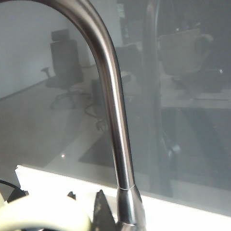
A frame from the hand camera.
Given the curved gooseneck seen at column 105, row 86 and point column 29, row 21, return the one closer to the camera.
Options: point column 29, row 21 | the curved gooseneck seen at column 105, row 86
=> the curved gooseneck seen at column 105, row 86
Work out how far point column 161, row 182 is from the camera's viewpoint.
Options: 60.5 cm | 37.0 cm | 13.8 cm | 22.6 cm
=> 37.0 cm
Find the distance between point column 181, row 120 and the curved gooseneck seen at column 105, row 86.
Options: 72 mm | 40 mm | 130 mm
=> 130 mm
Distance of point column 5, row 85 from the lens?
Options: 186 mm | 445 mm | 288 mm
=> 445 mm
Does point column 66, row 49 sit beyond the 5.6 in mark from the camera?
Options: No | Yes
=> Yes
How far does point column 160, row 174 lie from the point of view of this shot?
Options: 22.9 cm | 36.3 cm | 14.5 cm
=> 36.3 cm
